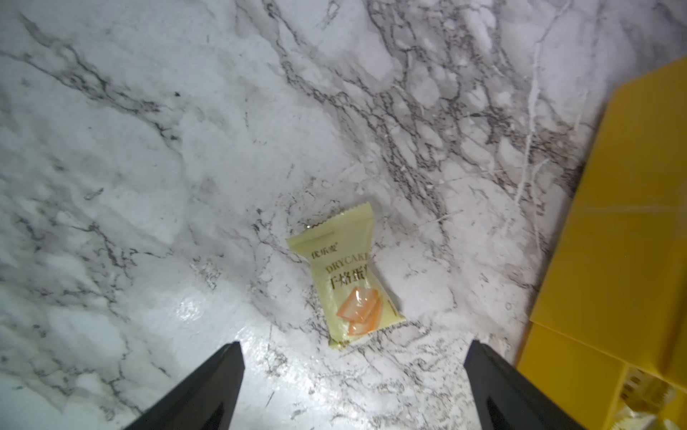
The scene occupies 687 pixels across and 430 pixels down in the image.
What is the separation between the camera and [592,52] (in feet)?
0.685

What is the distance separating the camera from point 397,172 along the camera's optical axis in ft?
0.569

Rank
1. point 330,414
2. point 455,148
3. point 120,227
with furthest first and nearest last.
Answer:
point 455,148 → point 330,414 → point 120,227

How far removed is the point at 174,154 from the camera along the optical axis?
14.6cm

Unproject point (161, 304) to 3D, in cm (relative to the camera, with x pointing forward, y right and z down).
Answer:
(14.4, -11.4, 4.8)

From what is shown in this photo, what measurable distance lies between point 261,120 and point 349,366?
0.543 ft

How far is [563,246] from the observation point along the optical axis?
186 millimetres

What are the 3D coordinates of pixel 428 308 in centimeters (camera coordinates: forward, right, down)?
(17.7, 5.7, 6.1)

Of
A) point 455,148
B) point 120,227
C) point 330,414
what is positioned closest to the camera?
point 120,227

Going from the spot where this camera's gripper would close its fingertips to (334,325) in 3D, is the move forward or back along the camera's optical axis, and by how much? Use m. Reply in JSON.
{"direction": "forward", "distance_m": 0.052}

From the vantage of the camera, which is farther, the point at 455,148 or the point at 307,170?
the point at 455,148

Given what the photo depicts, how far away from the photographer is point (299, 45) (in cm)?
16.1

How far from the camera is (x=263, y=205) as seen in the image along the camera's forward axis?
155 millimetres

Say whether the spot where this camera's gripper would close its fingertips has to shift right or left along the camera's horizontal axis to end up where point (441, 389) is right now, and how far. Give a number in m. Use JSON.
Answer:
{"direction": "right", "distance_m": 0.066}

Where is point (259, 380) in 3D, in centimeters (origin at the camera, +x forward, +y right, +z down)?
(15.4, -5.9, 9.7)

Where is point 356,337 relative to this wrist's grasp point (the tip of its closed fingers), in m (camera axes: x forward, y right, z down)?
(0.052, 0.003, 0.018)

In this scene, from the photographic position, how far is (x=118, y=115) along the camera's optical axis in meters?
0.140

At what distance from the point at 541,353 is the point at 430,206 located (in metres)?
0.126

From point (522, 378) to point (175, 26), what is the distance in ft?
0.768

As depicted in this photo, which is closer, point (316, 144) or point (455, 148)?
point (316, 144)

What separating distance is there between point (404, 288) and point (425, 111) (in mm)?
123

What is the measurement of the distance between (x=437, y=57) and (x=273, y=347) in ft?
0.740

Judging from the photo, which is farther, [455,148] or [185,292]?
[455,148]

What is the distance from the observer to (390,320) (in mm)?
155

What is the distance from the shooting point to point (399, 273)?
17.3 cm

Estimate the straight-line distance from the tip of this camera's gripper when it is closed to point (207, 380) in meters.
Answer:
0.050

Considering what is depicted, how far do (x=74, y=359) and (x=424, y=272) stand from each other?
0.218 m
